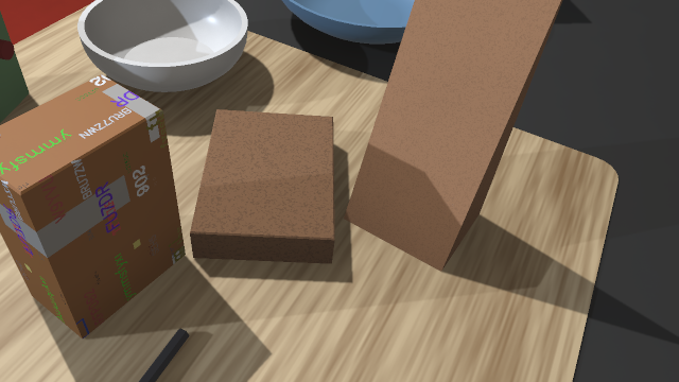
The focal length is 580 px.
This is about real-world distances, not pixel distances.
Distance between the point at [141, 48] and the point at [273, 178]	19 centimetres
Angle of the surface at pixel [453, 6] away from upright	19 degrees
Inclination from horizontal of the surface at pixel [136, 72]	85 degrees
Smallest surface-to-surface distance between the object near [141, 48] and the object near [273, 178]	3 centimetres
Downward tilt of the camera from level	45 degrees
